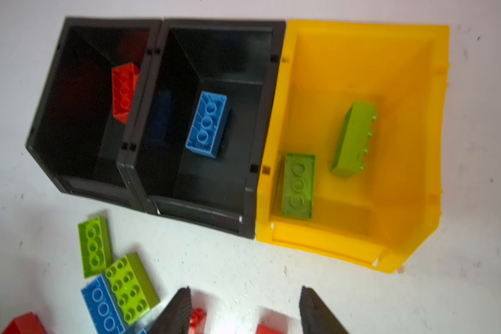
- From the camera's view, a person staring at the blue lego at (204, 137) hears 'look at the green brick at (126, 272)'. Which way do they turn, left or right? Answer in JSON.
- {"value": "left"}
- If you flipped this picture across its vertical axis, on which side of the green lego at (352, 148) would the blue lego at (204, 137) be: right or left? Answer in JSON.
- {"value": "right"}
- In a photo editor, should I drag the green brick at (126, 272) left or right to bring it horizontally closer to the green lego at (352, 148)? Answer in JSON.
- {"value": "right"}
